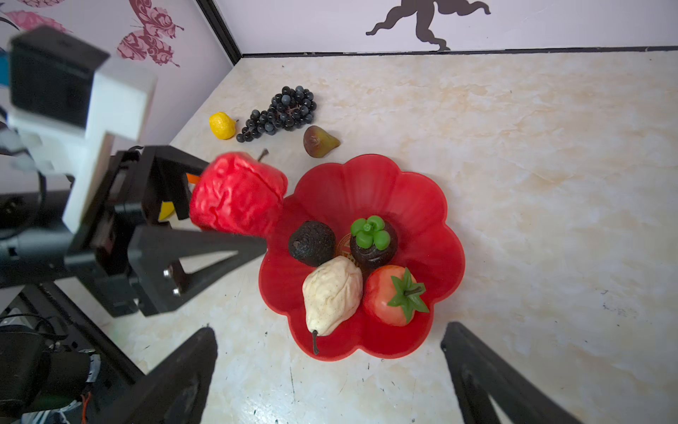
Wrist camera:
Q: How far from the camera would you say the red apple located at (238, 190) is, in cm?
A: 17.0
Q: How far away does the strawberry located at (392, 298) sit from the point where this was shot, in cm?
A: 24.3
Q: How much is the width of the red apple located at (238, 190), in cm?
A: 6.3
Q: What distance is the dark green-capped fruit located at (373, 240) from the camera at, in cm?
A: 28.8
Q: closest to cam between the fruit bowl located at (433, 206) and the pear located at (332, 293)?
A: pear
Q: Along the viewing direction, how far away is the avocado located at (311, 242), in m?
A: 0.293
